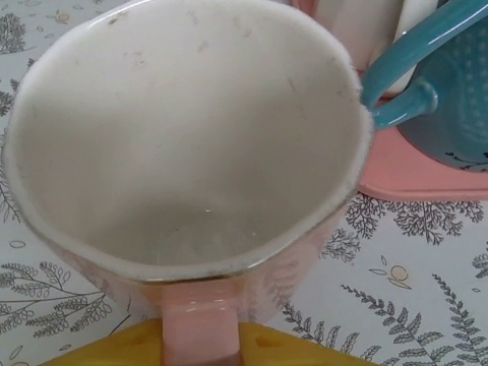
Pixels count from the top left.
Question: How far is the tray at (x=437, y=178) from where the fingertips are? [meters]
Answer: Roughly 0.172 m.

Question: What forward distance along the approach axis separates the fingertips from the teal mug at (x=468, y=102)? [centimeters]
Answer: 11.0 cm in the pointing direction.

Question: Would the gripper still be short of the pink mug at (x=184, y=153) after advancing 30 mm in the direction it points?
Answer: Yes.

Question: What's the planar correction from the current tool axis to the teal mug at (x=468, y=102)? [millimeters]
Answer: The sideways and vertical offset from the gripper's axis to the teal mug at (x=468, y=102) is 122 mm right and 31 mm up.

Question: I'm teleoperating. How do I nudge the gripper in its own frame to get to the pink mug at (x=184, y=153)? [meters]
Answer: Shift 0.006 m left, 0.024 m up and 0.061 m forward.

